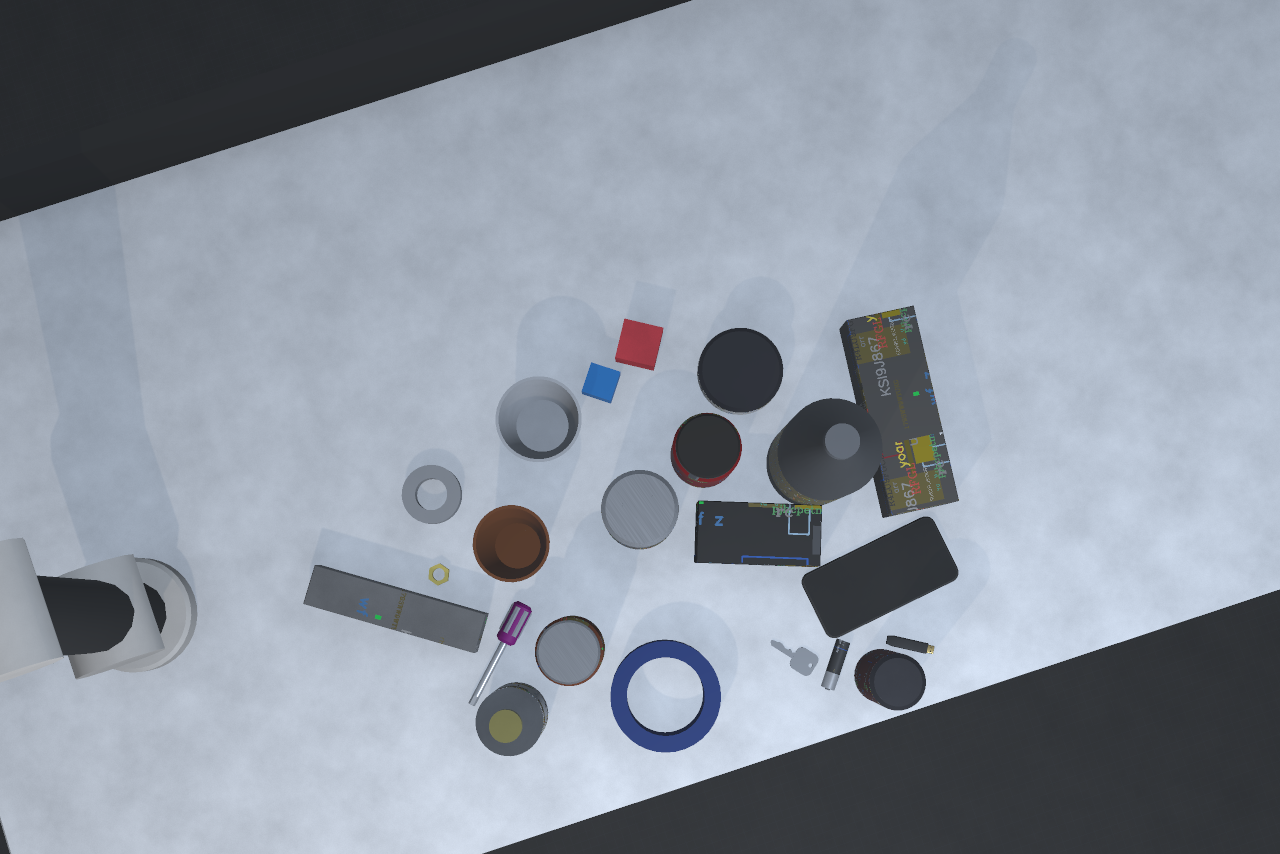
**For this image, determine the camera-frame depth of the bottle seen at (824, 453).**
168 centimetres

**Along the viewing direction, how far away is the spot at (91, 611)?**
162 centimetres

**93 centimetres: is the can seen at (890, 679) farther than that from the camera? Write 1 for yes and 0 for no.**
1

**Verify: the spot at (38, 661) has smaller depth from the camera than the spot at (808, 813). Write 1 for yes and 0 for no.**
1

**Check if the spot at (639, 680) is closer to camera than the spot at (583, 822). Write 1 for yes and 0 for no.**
1

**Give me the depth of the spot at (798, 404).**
197 centimetres

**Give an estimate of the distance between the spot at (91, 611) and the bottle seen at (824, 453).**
63 centimetres

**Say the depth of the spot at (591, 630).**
183 centimetres

